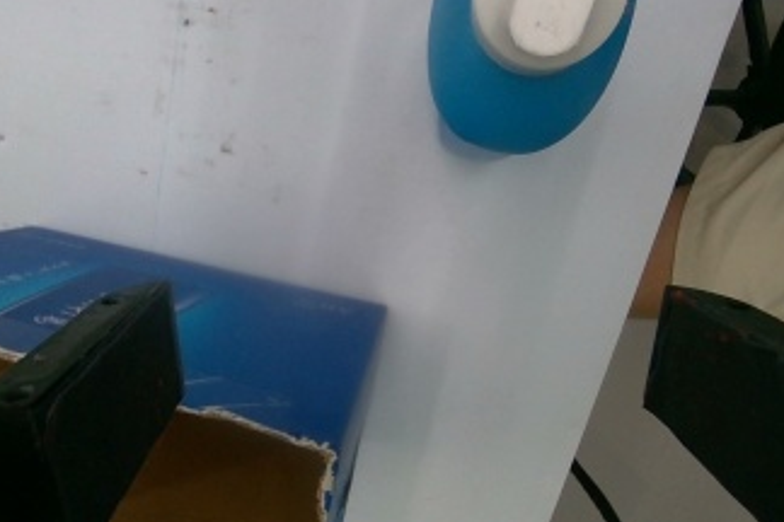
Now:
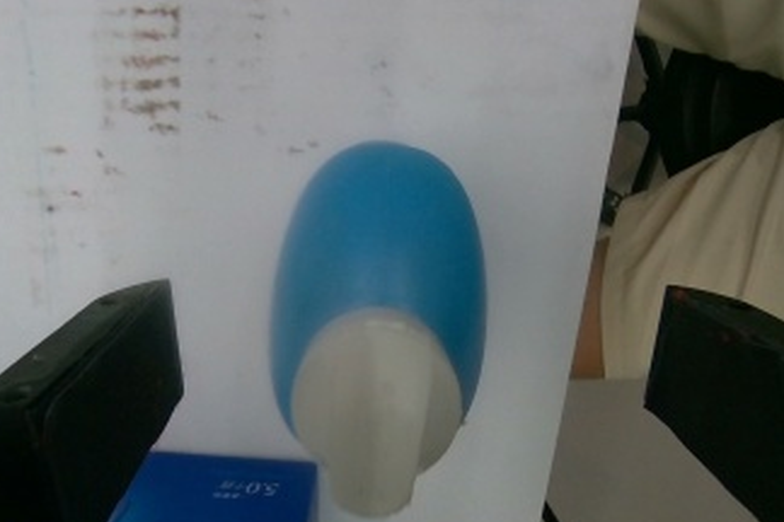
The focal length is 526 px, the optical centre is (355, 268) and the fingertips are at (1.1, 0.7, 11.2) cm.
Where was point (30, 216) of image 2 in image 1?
[167, 27]
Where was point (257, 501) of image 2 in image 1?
[331, 316]
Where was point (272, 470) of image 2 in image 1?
[346, 301]
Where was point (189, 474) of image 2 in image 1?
[267, 291]
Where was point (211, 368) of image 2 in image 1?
[307, 196]
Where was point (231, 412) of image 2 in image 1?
[317, 244]
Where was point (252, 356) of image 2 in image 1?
[344, 192]
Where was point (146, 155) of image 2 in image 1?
out of view
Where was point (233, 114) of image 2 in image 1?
out of view
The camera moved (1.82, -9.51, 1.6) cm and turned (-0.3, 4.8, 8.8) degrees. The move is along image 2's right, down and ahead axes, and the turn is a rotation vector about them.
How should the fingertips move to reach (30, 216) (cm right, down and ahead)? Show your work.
Match in image 1: (167, 27)
Lens distortion: small
Without the rotation = (167, 27) rotated by (0.3, -4.8, -8.8) degrees = (78, 51)
Parallax in y = 51 - 216 = -165 px
Pixels from centre = 51 - 268 = -217 px
Depth = (focal length × move down - pixels from centre × move ahead) / parallax = (526 × (-9.51) - (-217) × 1.6) / (-165) = (-5002.26 - (-347.2)) / (-165) = -4655.06 / (-165) = 28.2 cm
Right of the camera ≈ -17.6 cm
Down from the camera ≈ -2.9 cm
From the fingertips = (right, down, depth) - fingertips = (-17.6, -2.9, 28.2) - (1.1, 0.7, 11.2) = (-18.7, -3.6, 17.0) cm
Is that point where the fingertips would close? no
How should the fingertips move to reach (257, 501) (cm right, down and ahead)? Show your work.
Match in image 1: (331, 316)
Lens distortion: small
Without the rotation = (331, 316) rotated by (0.3, -4.8, -8.8) degrees = (294, 320)
Parallax in y = 320 - 501 = -181 px
Pixels from centre = 320 - 268 = 52 px
Depth = (focal length × move down - pixels from centre × move ahead) / parallax = (526 × (-9.51) - 52 × 1.6) / (-181) = (-5002.26 - 83.2) / (-181) = -5085.46 / (-181) = 28.1 cm
Right of the camera = (x - centre x) × depth / focal length = (257 - 355) × 28.1 / 526 = -5.2 cm
Down from the camera = (y - centre y) × depth / focal length = (501 - 268) × 28.1 / 526 = 12.4 cm
From the fingertips = (right, down, depth) - fingertips = (-5.2, 12.4, 28.1) - (1.1, 0.7, 11.2) = (-6.3, 11.7, 16.9) cm
Is that point where the fingertips would close? no
